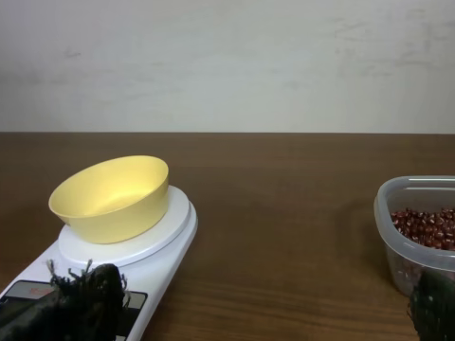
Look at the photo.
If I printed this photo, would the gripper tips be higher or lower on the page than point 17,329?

Higher.

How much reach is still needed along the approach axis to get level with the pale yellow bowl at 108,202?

About 0.246 m.

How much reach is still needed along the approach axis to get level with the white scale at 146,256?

About 0.169 m.

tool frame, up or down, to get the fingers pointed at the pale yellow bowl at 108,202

Down.

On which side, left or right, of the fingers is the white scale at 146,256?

Left.

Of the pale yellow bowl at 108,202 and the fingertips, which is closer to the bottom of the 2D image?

The fingertips.

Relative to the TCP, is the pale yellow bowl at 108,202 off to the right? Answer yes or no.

No.

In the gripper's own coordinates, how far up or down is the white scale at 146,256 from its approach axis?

Down: 0.133 m.

